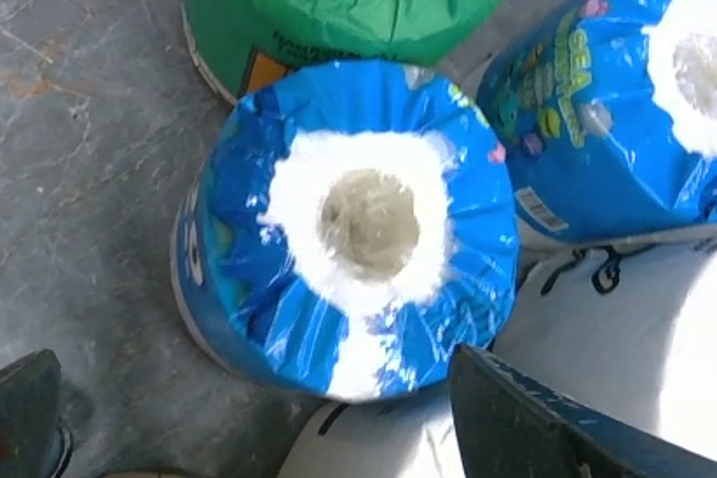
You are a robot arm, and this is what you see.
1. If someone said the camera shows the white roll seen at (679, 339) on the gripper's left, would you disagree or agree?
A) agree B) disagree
B
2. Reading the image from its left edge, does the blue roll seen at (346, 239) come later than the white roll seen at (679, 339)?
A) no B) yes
A
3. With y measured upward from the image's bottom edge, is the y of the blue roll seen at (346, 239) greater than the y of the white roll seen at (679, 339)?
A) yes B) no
A
